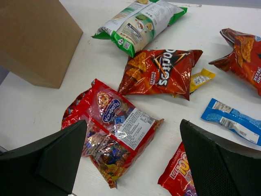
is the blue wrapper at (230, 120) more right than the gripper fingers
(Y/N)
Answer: Y.
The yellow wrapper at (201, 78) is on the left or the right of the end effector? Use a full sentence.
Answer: Measured against the claw, the yellow wrapper at (201, 78) lies right.
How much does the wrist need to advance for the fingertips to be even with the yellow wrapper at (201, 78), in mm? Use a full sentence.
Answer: Along where the gripper points, the separation between its tips and the yellow wrapper at (201, 78) is 225 millimetres.
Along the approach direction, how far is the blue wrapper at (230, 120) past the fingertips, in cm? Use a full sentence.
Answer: Counting only the direction the gripper points, the blue wrapper at (230, 120) is ahead of the jaw tips by 11.9 centimetres.
